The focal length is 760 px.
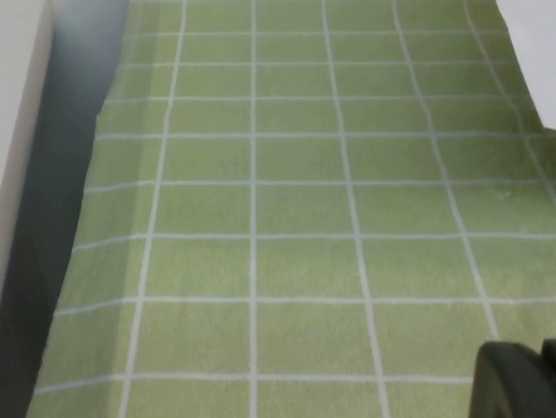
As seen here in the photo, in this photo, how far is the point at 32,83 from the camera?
0.47 metres

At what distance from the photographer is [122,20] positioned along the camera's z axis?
58.6 centimetres

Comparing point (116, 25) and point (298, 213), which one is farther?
point (116, 25)

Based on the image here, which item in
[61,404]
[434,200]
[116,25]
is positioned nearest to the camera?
[61,404]

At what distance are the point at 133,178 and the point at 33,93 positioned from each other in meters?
0.13

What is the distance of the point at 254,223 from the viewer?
362mm

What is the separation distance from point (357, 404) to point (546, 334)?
0.278ft

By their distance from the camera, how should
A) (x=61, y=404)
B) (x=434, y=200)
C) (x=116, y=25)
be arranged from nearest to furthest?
(x=61, y=404) → (x=434, y=200) → (x=116, y=25)

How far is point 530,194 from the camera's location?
380 millimetres

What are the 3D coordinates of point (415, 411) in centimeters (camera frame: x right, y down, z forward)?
(5.0, 7.4, 28.3)

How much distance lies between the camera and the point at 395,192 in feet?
1.25

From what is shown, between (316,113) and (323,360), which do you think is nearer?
(323,360)

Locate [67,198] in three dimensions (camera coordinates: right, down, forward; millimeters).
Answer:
(-197, -10, 701)

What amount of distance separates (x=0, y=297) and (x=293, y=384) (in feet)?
0.51

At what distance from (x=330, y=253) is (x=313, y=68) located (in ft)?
0.55

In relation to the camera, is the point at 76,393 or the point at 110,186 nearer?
the point at 76,393

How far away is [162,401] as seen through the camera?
28.5 cm

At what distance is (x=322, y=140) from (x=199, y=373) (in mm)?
166

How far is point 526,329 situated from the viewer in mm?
314

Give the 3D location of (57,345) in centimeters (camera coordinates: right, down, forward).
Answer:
(-9.1, 5.6, 30.9)

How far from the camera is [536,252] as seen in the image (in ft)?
1.14

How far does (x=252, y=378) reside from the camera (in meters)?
0.29

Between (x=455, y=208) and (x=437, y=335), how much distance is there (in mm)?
82
